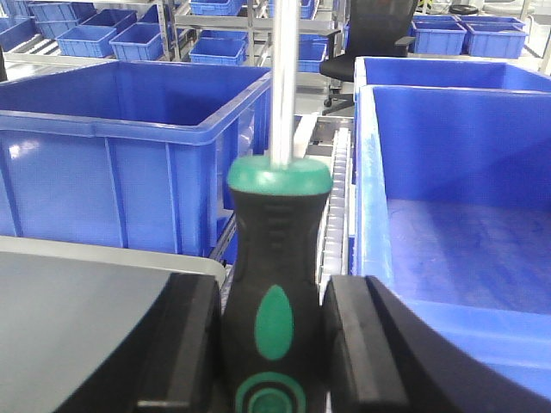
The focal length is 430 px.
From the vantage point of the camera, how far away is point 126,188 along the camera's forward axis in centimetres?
46.3

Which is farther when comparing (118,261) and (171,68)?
(171,68)

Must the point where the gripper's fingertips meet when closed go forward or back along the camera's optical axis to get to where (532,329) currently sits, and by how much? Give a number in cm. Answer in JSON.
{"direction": "forward", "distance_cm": 5.0}

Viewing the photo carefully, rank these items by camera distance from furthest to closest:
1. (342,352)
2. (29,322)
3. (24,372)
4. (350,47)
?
(350,47), (29,322), (24,372), (342,352)

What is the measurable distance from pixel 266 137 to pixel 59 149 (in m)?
0.39

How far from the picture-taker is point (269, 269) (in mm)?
91

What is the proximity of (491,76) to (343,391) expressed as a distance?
1.06 meters

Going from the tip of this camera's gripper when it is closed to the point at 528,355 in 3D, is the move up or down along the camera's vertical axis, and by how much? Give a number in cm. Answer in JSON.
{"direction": "down", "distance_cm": 3.5}

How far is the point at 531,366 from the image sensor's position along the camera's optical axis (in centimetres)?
17.9

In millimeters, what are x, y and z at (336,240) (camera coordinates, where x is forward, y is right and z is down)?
(574, 82, 65)

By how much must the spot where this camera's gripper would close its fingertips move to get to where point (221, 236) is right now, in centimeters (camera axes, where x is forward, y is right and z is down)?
(40.8, -6.6, 2.5)

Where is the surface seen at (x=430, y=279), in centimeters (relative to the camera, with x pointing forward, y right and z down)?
(47.6, 17.3, 9.7)

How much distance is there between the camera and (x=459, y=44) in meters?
2.93

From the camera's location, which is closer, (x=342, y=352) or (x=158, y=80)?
(x=342, y=352)

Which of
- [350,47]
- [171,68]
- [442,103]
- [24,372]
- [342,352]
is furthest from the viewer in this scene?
[350,47]

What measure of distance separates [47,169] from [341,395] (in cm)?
48.1

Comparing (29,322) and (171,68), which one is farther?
(171,68)

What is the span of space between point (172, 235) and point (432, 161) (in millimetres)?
377

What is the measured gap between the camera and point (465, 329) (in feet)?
0.55

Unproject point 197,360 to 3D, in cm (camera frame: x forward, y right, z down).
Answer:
(7.6, -1.4, 3.0)

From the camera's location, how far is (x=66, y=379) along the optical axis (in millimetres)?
341

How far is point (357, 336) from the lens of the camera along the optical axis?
0.274ft

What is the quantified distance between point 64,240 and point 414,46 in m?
2.98

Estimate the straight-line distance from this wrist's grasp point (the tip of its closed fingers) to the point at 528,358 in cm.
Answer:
12.0

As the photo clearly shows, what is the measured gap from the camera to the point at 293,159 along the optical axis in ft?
0.34

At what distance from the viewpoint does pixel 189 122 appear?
0.89 meters

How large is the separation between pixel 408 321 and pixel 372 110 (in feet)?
1.38
